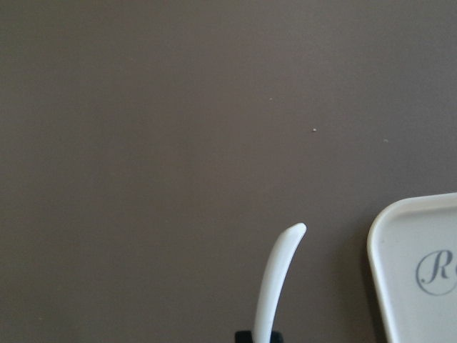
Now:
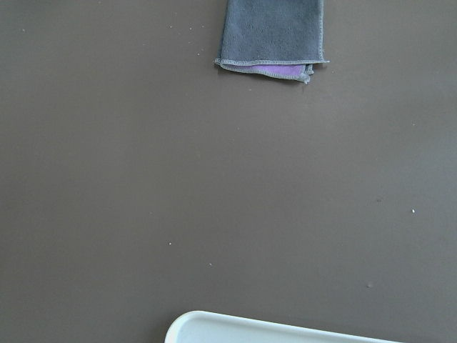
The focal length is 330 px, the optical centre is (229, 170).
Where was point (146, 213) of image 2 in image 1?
[263, 101]
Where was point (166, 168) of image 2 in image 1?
[271, 40]
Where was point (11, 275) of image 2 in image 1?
[89, 237]
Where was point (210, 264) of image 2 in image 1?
[385, 141]
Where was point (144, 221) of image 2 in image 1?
[265, 113]
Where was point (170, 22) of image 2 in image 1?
out of view
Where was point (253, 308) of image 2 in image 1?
out of view
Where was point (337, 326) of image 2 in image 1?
out of view
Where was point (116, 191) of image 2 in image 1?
[212, 87]
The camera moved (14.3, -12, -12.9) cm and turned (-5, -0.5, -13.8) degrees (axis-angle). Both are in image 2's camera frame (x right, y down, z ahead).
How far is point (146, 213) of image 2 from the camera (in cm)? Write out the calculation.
Match in image 1: (263, 101)
Lens distortion: small
Corrected for the turn = (263, 101) rotated by (5, 0.5, 13.8) degrees = (286, 81)
Disparity in x = 286 - 146 = 140 px
Pixels from centre = 286 - 229 = 57 px
Depth = (focal length * move right - pixels from centre * move ahead) / disparity = (330 * 14.3 - 57 * (-12.9)) / 140 = (4719 - (-735.3)) / 140 = 5454.3 / 140 = 39.0 cm
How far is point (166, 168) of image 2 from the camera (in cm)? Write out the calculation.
Match in image 1: (271, 40)
Lens distortion: small
Corrected for the turn = (271, 40) rotated by (5, 0.5, 13.8) degrees = (310, 20)
Disparity in y = 20 - 168 = -148 px
Pixels from centre = 20 - 170 = -150 px
Depth = (focal length * move down - pixels from centre * move ahead) / disparity = (330 * (-12) - (-150) * (-12.9)) / (-148) = (-3960 - 1935) / (-148) = -5895 / (-148) = 39.8 cm
